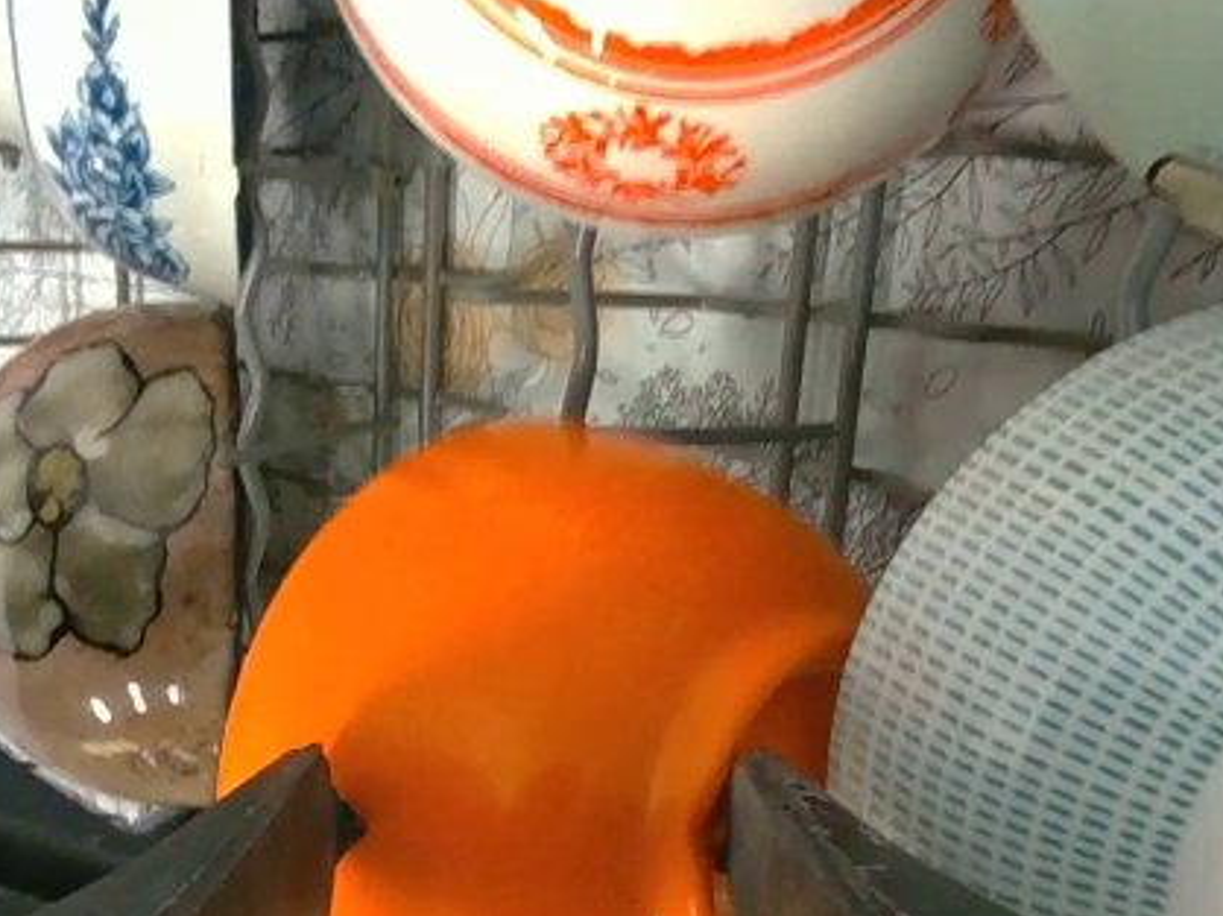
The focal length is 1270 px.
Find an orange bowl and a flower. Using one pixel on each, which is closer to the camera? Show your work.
Orange bowl: at (563, 618), depth ≈ 14.7 cm
Flower: at (89, 443), depth ≈ 27.0 cm
Comparison: 14.7 < 27.0
Closer to the camera: orange bowl
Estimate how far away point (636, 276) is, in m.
0.269
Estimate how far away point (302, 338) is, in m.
0.346
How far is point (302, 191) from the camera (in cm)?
33.4
